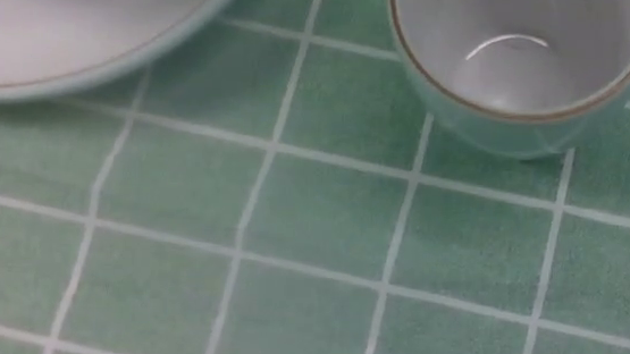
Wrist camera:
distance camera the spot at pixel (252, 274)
33.7 cm

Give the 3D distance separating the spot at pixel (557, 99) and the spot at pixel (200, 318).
13.5 cm

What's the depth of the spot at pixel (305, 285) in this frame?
33.3 cm

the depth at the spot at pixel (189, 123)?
35.5 cm

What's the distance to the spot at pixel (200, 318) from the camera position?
33.6 cm

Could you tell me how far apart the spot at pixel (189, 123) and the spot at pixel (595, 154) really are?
13.5 cm

